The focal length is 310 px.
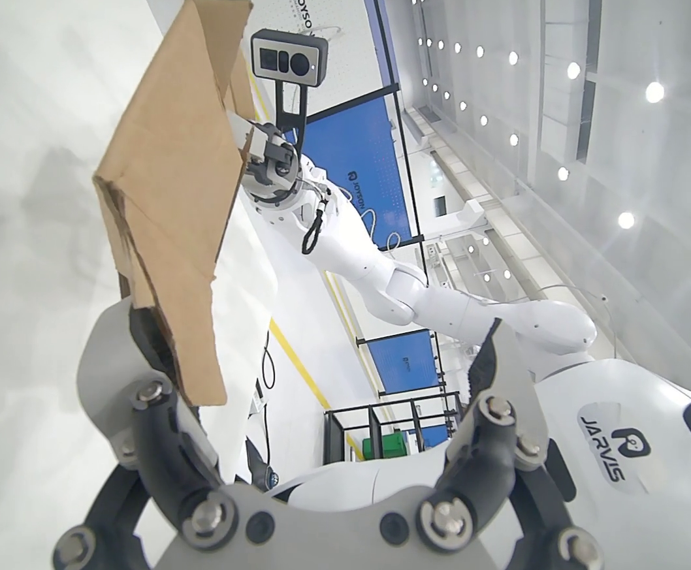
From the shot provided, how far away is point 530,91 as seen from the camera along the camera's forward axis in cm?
455.0

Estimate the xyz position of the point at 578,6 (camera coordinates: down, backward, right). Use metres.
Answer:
(-3.109, -3.442, 2.601)

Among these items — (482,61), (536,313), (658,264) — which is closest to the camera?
(536,313)

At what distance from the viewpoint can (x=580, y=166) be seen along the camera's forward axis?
413.9cm

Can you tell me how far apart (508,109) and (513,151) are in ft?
2.087

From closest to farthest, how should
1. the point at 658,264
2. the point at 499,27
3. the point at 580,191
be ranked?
the point at 658,264 < the point at 580,191 < the point at 499,27

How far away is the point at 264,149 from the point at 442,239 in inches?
228.13

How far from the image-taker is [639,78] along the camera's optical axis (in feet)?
10.211

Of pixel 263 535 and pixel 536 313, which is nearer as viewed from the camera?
pixel 263 535

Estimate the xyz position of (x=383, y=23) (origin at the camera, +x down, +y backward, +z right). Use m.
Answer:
(-2.021, -2.471, 0.296)

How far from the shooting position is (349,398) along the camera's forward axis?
10.865 feet

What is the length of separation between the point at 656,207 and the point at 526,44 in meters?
2.766

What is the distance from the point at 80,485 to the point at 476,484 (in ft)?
0.970

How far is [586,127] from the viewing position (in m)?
4.021

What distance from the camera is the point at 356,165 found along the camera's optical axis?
2.990 meters

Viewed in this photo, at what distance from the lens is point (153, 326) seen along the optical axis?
10.0cm

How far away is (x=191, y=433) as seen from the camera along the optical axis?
7.5cm

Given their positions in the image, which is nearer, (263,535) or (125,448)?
(263,535)

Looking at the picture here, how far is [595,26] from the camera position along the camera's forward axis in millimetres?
3390

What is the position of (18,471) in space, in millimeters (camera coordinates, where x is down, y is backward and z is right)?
(122, -173, -217)

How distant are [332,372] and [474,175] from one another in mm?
5051

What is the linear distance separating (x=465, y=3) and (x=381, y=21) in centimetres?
407.1

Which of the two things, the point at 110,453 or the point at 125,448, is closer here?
the point at 125,448
